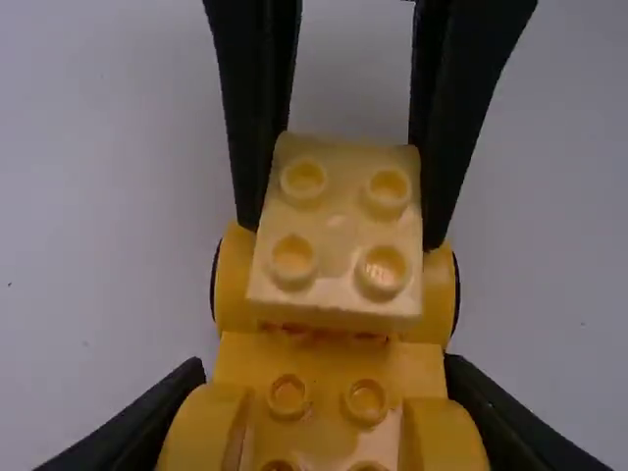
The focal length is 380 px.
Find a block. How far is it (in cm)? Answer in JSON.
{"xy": [337, 264], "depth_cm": 7.2}
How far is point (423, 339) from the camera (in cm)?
8.4
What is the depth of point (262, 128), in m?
0.073
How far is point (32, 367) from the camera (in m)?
0.099
